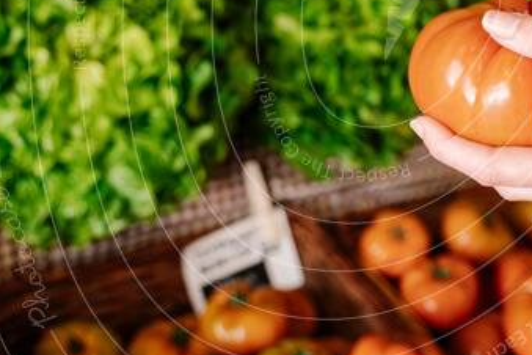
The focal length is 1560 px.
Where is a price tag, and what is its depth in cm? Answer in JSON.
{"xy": [245, 248], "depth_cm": 112.5}
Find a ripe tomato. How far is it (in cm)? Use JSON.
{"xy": [506, 76], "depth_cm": 75.9}
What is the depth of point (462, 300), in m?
1.124
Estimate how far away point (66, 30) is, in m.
1.020
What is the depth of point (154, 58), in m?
1.033
